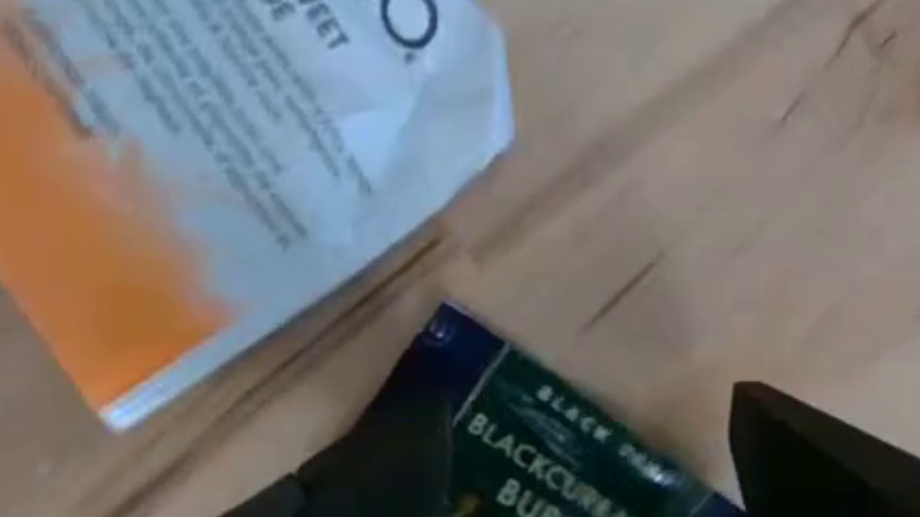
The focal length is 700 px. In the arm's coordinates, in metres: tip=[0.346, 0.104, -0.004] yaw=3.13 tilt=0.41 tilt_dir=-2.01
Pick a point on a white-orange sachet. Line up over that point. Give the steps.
White-orange sachet: pixel (179, 138)
Going straight down, the gripper lands at: (598, 405)
Offset right in the picture ~ -0.063 m
Offset up in the picture ~ 0.040 m
Picture right, in the arm's axes = (cos(yaw), sin(yaw)) = (cos(3.13), sin(3.13)) = (-1.000, 0.012)
Picture up, in the arm's axes = (-sin(yaw), cos(yaw)) = (-0.012, -1.000)
Move = offset right * picture right + offset up * picture up = -0.063 * (-1.000, 0.012) + 0.040 * (-0.012, -1.000) = (0.063, -0.041) m
Goal = tip + move = (0.346, 0.104) + (0.063, -0.041) = (0.409, 0.063) m
Length of the move = sqrt(0.063**2 + (-0.041)**2) = 0.075 m
Lined up already (within 0.02 m)? 0.075 >= 0.02, so no
